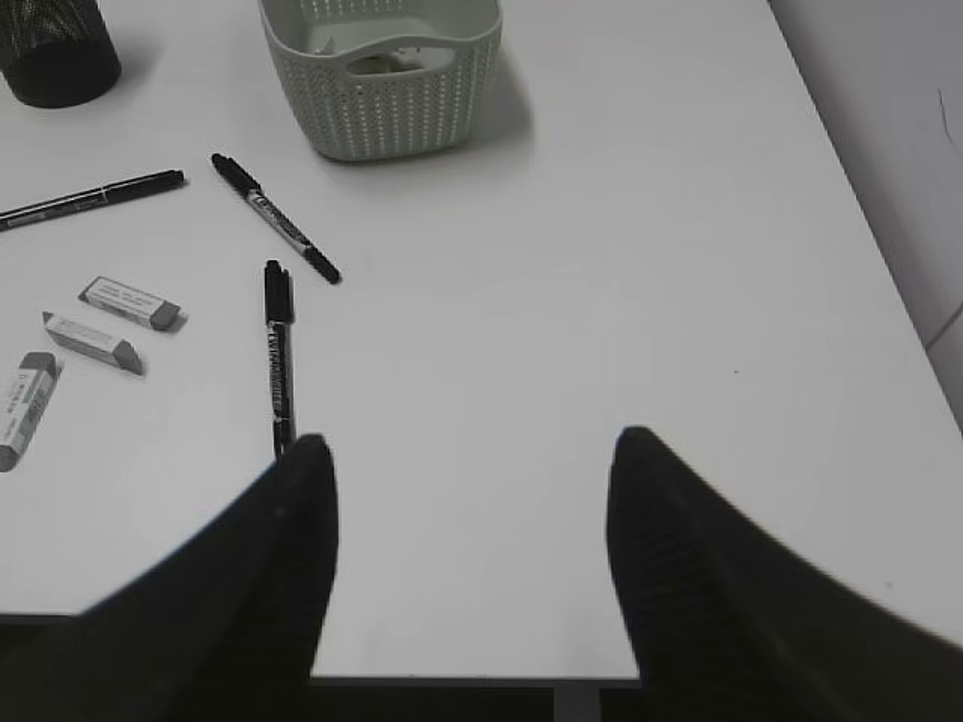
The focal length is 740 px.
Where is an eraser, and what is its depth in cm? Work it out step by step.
Location: (130, 301)
Edge pixels: (86, 286), (181, 323)
Size in pixels = √((181 − 86)² + (323 − 286)²) = 102 px
True size ≈ 5.8 cm
Depth = focal length × true size / size in pixels = 740 × 5.8 / 102 = 42.1 cm
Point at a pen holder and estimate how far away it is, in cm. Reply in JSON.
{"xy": [59, 51], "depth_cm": 51.8}
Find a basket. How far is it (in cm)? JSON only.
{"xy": [453, 91], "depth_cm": 47.5}
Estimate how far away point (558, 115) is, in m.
0.55
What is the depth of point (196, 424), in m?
0.39
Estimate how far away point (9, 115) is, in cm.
53.4
